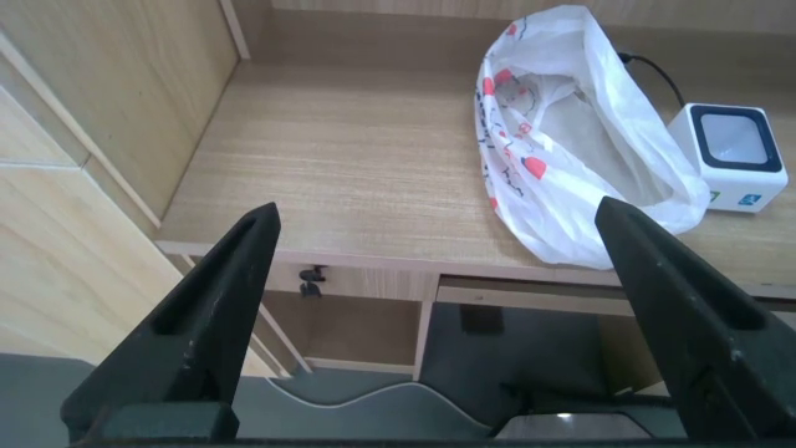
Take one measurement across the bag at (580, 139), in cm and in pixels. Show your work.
Real size ≈ 22.0 cm
Opposite edges: (490, 201), (644, 96)
Apparent size = √((644 − 490)² + (201 − 96)²) = 186 px
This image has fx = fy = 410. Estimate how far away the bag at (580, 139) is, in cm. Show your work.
Depth = focal length × real size ÷ apparent size = 410 × 22.0 ÷ 186 = 48.5 cm
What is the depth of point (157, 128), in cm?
43.4
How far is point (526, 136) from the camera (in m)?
0.533
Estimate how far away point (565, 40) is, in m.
0.520
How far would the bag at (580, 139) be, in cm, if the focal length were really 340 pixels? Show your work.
Depth = focal length × real size ÷ apparent size = 340 × 22.0 ÷ 186 = 40.2 cm
